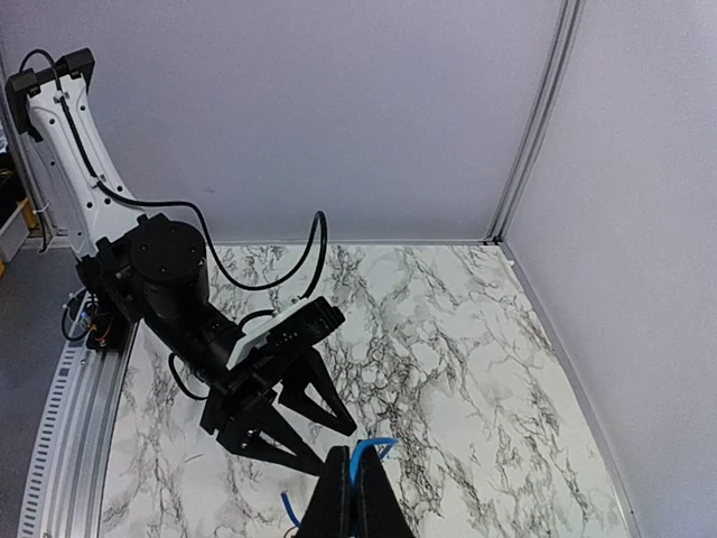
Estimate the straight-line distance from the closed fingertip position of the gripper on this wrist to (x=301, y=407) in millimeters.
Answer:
243

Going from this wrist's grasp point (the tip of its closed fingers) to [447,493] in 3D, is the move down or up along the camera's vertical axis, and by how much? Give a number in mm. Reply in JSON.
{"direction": "down", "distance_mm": 236}

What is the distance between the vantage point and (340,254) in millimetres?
734

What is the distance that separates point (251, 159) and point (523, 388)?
0.615 meters

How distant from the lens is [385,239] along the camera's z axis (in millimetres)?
837

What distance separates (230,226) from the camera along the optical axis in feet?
2.553

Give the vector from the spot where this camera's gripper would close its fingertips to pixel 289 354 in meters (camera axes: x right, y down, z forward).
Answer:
(-0.040, 0.006, 0.155)

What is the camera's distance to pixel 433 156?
0.724 metres

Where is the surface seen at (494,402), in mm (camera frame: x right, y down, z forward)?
(216, 203, 524)

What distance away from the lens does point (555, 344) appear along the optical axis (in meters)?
0.615

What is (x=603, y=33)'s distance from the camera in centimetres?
46.1

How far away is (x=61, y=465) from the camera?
1.218 feet

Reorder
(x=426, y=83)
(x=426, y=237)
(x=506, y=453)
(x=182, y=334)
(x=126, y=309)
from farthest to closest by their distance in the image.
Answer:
(x=426, y=237), (x=426, y=83), (x=506, y=453), (x=126, y=309), (x=182, y=334)

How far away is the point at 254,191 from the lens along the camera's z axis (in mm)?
729

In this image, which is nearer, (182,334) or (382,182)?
(182,334)

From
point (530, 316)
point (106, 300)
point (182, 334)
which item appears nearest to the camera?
point (182, 334)

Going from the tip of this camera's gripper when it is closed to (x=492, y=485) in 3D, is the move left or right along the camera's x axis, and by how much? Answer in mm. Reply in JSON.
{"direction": "right", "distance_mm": 187}

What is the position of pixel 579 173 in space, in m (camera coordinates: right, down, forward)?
(0.401, -0.162, 0.579)

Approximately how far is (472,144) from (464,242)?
227 millimetres

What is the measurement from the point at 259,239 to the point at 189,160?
0.227m

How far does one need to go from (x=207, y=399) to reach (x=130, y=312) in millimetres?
126

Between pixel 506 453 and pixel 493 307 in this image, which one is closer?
pixel 506 453

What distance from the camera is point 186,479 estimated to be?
0.400 meters

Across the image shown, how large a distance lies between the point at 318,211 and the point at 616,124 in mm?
577

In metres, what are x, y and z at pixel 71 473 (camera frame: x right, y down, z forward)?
(-0.368, 0.274, 0.367)

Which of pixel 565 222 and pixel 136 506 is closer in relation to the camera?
pixel 136 506

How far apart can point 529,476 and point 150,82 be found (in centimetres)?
84.9
